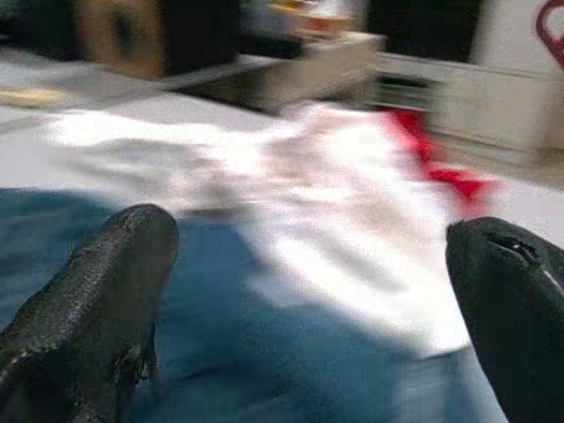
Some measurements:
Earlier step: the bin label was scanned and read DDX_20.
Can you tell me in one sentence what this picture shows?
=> A blurry close-up shows two dark gripper fingers over crumpled white and blue fabric, with a bit of red cloth and some blurred household items behind.
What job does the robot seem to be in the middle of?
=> It seems to be handling cloth, perhaps sorting or folding laundry.
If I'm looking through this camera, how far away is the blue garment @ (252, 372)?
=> approx. 0.191 m
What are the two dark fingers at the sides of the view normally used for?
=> They are used for gripping and picking things up.
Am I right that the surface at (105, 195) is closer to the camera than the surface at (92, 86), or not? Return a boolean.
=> true
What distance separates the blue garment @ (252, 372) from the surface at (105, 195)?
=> approx. 0.275 m
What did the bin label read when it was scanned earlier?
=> DDX_20
